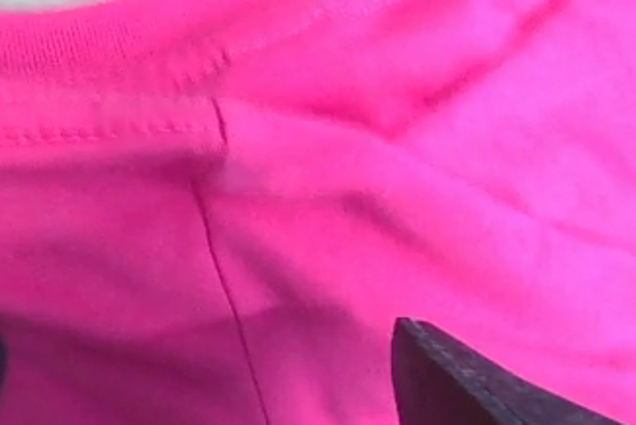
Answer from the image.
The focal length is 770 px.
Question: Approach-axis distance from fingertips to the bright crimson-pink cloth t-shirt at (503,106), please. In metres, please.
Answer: 0.061 m

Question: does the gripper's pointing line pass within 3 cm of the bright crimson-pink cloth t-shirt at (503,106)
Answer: no

